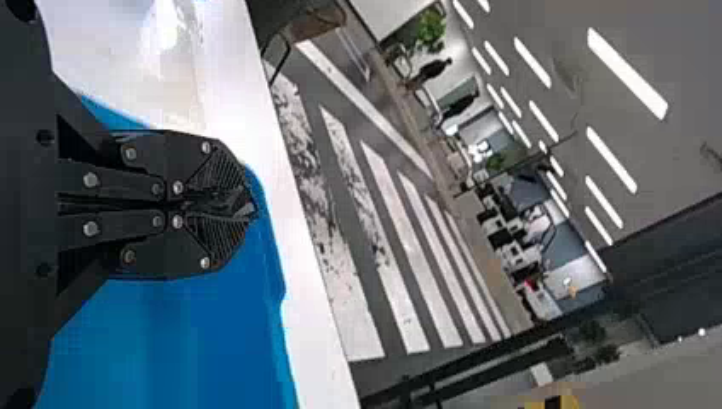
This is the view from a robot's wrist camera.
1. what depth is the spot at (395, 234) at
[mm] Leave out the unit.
3428
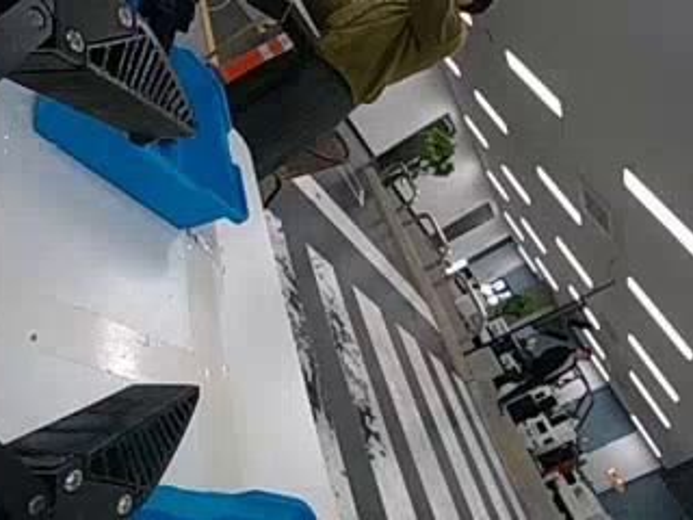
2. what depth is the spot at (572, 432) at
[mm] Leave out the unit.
8711
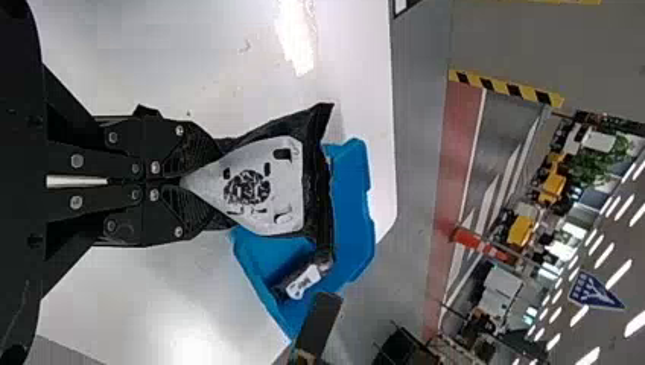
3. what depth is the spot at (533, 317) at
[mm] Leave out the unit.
6780
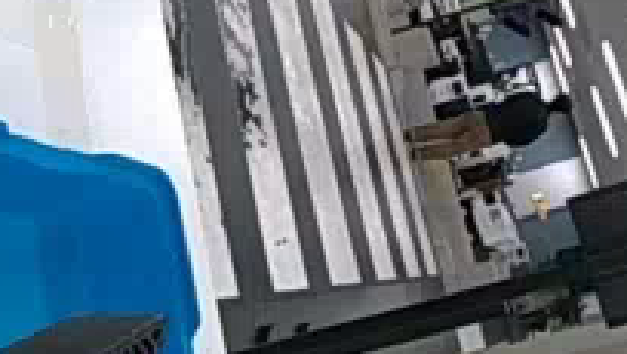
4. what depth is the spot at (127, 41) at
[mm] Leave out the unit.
668
